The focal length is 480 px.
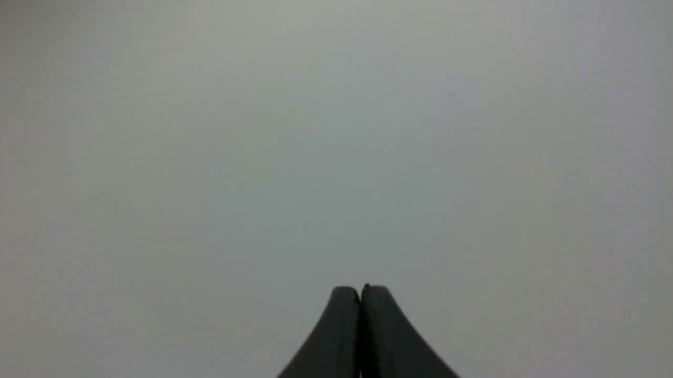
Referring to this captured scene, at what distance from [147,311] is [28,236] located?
175 mm

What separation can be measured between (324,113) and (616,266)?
306 millimetres

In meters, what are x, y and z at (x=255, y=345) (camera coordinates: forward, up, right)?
(0.428, -0.133, -0.081)

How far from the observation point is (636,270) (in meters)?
0.41

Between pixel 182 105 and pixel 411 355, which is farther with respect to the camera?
pixel 182 105

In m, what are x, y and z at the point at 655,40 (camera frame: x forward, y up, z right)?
(0.460, 0.152, 0.298)

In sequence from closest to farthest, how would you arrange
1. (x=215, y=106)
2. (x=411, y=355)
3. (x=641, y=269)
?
1. (x=411, y=355)
2. (x=641, y=269)
3. (x=215, y=106)

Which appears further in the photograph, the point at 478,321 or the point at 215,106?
the point at 215,106

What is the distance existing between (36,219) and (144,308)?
0.18m

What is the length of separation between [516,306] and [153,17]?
0.52 m

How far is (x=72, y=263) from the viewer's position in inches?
19.38

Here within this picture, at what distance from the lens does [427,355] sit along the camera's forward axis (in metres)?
0.08

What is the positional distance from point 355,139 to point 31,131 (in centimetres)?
39.0

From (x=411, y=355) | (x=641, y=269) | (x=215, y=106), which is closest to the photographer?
(x=411, y=355)

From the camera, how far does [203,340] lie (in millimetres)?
440

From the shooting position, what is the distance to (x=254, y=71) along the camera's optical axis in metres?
0.53

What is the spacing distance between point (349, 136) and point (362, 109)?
0.03 metres

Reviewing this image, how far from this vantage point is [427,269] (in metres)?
0.43

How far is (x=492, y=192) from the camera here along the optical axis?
44.5 cm

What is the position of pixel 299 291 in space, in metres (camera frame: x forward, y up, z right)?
(0.441, -0.087, -0.044)

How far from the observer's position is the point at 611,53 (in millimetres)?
465

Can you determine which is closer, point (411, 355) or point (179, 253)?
point (411, 355)

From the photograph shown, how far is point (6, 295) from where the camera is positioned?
49.2 centimetres
